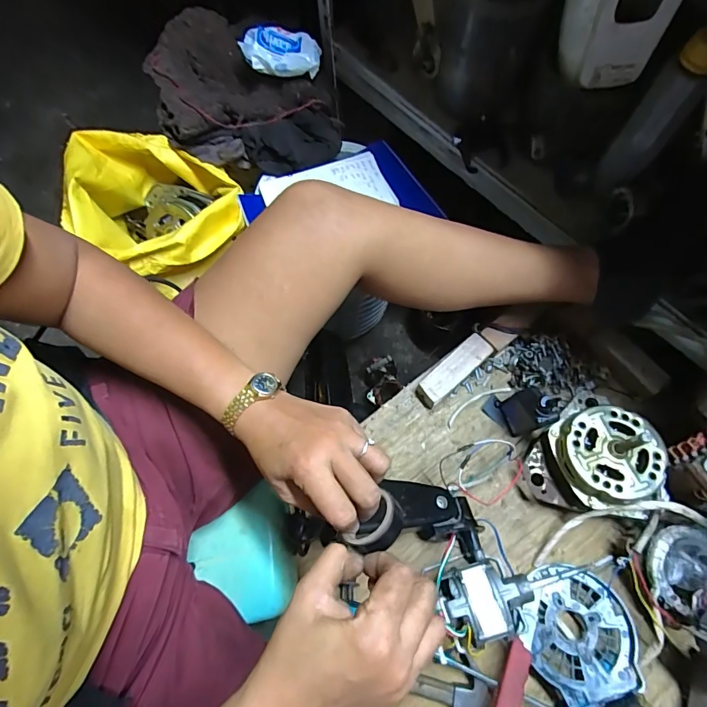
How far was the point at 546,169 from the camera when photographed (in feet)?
2.099

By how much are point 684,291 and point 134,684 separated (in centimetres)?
74.6

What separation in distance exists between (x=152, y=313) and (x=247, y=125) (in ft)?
1.509

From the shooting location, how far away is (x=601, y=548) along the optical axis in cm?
55.7

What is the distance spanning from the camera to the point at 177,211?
70.4 cm

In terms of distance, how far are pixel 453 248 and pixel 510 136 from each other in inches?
12.04

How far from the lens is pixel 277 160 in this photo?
691mm

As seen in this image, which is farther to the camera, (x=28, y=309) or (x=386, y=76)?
(x=386, y=76)

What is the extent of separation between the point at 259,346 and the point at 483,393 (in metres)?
0.362

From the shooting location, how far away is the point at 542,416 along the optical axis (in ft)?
1.689

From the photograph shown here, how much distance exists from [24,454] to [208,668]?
1.025 ft

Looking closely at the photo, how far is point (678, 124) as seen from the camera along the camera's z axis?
20.12 inches

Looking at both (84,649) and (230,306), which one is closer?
(84,649)

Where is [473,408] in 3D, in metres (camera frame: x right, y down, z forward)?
(0.181, 0.083, 0.620)

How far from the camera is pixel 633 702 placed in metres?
0.457

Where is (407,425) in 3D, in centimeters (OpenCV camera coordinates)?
(8.2, 10.9, 61.8)

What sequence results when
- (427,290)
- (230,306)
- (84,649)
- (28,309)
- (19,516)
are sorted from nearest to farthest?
(19,516)
(84,649)
(28,309)
(230,306)
(427,290)

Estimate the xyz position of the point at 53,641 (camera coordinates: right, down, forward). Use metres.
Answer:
(-0.160, 0.154, 0.219)

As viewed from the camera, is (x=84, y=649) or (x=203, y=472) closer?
(x=84, y=649)

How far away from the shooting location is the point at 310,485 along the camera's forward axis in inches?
11.12

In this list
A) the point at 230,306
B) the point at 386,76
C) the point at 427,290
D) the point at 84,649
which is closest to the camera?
the point at 84,649

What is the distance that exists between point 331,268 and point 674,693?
0.644 meters

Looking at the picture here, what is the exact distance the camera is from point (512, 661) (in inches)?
18.70
